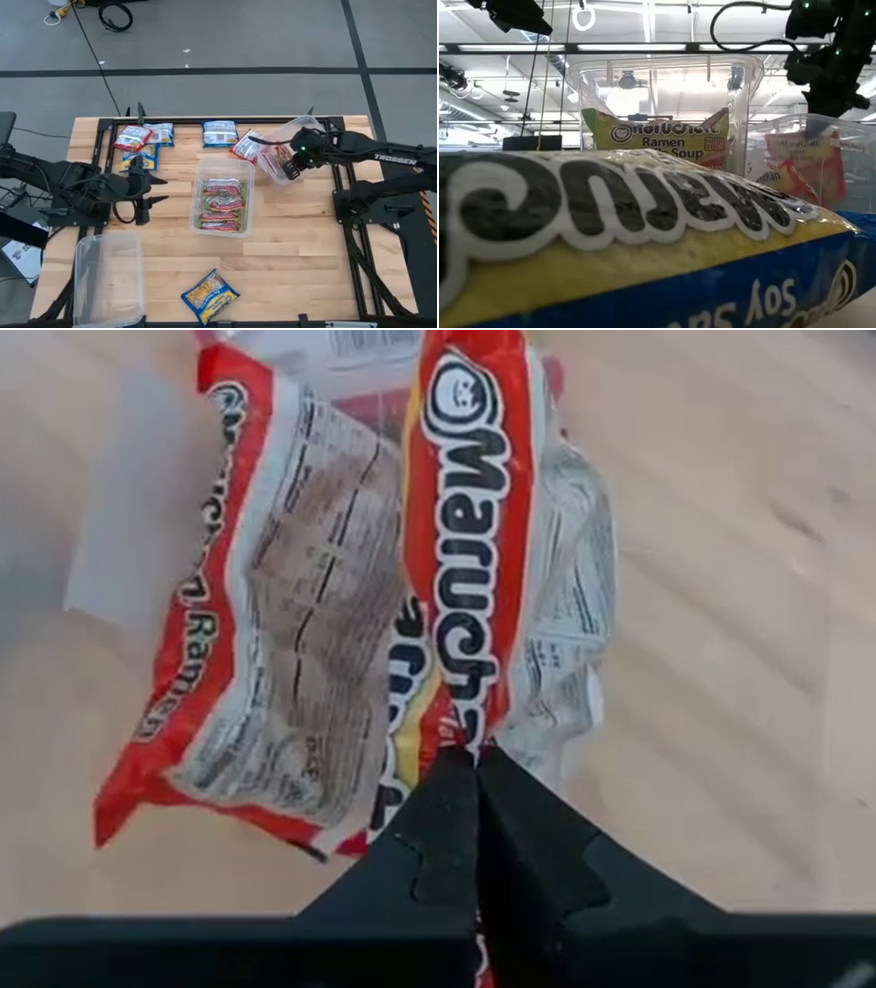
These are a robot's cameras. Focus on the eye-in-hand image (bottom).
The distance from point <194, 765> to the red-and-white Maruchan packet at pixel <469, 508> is 3.6 inches.
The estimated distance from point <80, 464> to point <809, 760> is 11.8 inches.
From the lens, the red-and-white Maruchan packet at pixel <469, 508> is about 4.6 inches away.
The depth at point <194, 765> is 6.3 inches.
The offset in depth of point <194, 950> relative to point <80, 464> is -9.1 inches.
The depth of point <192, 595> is 6.9 inches.
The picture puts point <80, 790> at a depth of 9.7 inches.
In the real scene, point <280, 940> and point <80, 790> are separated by 9.8 inches, point to point.
